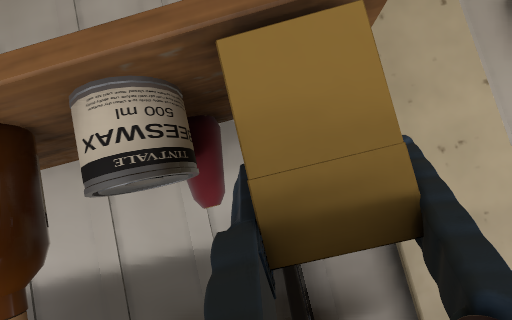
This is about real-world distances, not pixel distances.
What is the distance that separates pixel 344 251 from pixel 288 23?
0.12 meters

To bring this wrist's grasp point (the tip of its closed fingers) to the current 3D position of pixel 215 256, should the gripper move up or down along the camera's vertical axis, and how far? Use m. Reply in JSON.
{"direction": "down", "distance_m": 0.027}

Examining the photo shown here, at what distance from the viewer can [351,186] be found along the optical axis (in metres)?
0.12

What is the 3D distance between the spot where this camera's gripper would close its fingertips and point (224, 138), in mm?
240

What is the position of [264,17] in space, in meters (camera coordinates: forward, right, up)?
(0.169, 0.006, 0.093)

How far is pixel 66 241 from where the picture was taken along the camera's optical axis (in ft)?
1.44

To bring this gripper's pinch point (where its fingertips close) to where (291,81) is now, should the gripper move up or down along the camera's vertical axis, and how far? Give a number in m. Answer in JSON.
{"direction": "up", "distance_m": 0.055}

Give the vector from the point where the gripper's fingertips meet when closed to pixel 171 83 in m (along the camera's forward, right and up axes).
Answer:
(0.023, -0.076, 0.083)

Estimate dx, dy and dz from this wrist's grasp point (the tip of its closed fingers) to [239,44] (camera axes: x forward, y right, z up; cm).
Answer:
(-6.9, -1.1, 7.5)

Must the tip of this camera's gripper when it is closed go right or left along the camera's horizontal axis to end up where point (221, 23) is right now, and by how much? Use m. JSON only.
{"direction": "left", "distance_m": 0.024}

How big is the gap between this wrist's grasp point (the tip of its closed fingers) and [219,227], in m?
0.24

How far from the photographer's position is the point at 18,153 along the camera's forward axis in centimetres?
22.8

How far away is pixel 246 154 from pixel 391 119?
7.3 cm

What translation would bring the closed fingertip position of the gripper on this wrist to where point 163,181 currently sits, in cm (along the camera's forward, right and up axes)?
(5.0, -9.2, -0.5)

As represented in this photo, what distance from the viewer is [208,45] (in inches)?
7.28

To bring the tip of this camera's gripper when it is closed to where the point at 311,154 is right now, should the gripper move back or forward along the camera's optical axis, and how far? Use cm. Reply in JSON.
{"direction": "back", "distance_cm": 7.5}

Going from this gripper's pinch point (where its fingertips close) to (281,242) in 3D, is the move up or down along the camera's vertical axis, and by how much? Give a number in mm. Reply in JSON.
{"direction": "down", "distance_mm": 24}

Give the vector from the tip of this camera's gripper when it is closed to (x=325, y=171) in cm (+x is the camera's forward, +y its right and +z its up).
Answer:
(-7.7, 3.2, 1.0)

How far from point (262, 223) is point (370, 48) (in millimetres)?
102

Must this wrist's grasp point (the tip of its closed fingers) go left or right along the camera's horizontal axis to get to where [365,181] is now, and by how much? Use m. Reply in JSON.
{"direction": "right", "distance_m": 0.051}
